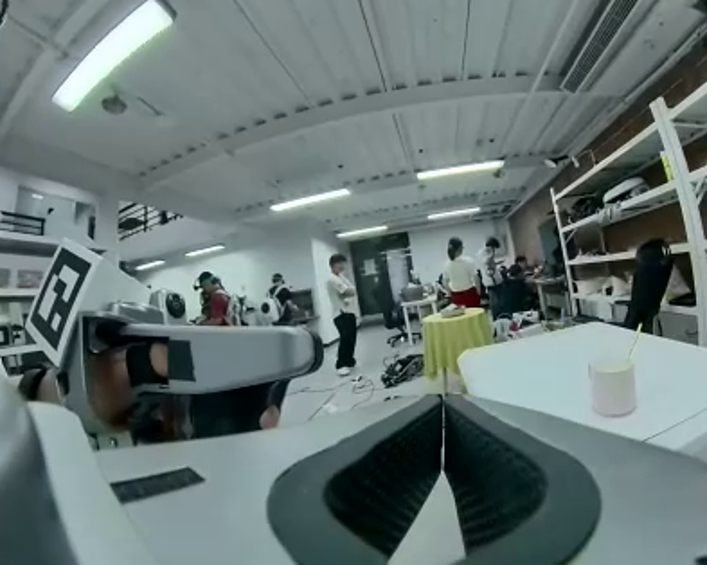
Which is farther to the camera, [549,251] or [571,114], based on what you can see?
[549,251]

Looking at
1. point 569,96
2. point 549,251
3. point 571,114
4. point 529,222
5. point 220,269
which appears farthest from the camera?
point 220,269

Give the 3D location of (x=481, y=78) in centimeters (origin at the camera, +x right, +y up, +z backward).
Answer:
(109.2, 197.6, -198.5)

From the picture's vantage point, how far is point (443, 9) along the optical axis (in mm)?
1310

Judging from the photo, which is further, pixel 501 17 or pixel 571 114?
pixel 571 114

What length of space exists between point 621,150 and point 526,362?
81.00 inches

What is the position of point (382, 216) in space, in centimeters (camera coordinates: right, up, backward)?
(54.5, 132.7, -543.1)

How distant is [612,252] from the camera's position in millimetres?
2279

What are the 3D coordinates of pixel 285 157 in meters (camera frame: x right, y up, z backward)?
(-0.967, 1.615, -3.511)

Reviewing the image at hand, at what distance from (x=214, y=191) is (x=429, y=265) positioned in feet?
13.173

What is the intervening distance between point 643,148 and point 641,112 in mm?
829

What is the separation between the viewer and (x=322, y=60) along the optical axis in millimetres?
1889

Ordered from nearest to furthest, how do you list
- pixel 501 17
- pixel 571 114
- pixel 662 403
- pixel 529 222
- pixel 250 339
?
1. pixel 250 339
2. pixel 662 403
3. pixel 501 17
4. pixel 571 114
5. pixel 529 222

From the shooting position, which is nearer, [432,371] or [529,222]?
[432,371]

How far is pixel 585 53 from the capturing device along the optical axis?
118.1 cm

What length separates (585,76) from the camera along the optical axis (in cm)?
135.5

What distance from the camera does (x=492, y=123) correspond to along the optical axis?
2.759 metres

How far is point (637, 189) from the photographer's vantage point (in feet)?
4.563

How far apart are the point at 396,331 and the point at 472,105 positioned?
14.255 feet

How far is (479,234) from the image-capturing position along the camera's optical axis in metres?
5.215

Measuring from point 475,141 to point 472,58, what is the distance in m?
1.655

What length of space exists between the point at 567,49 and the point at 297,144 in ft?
10.221

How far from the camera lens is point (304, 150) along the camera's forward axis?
11.041 ft
